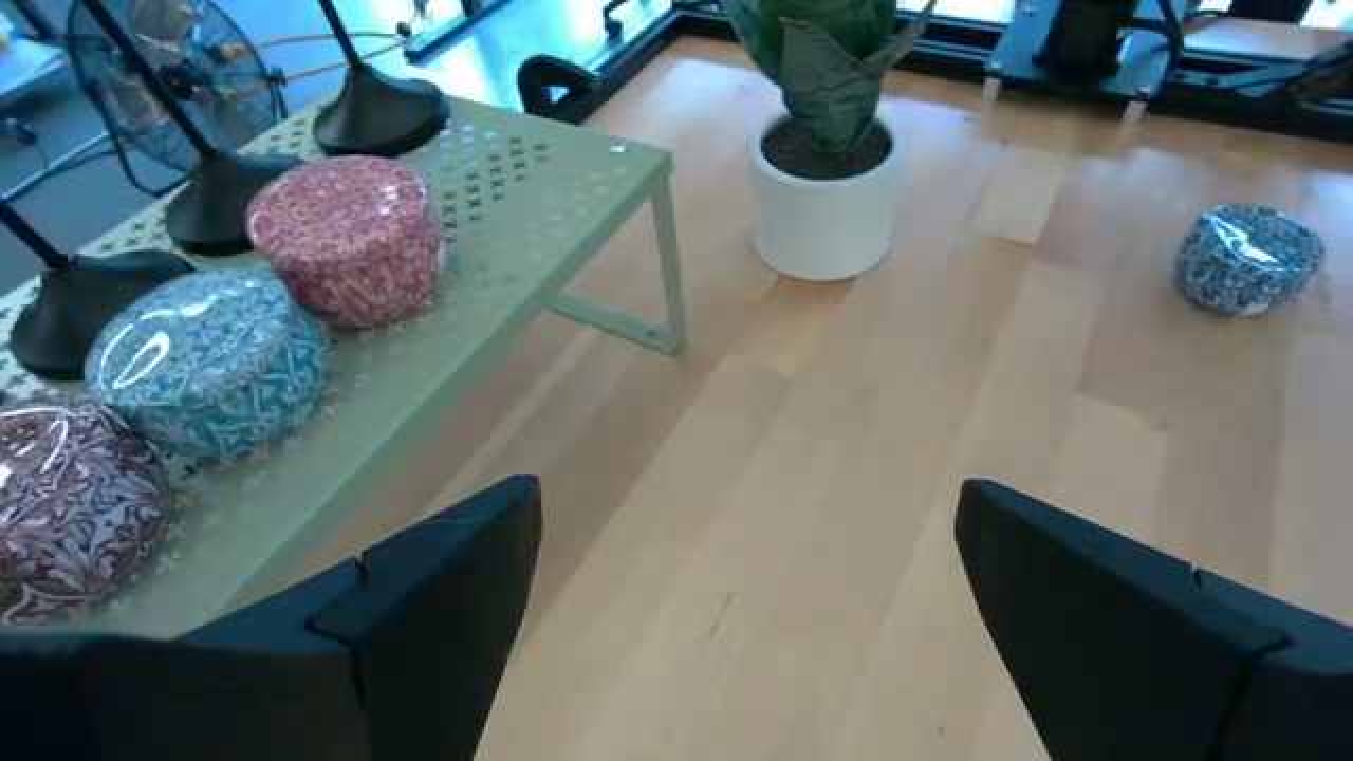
[request] If the pink tin at (345, 229) were pushed directly toward the centre of the photo, which way would it move in the image, right or left?
[reply] right
[request] Between the blue patterned tin at (204, 366) and the image centre, which has the larger pixel x-coordinate, the object or the centre?
[reply] the centre
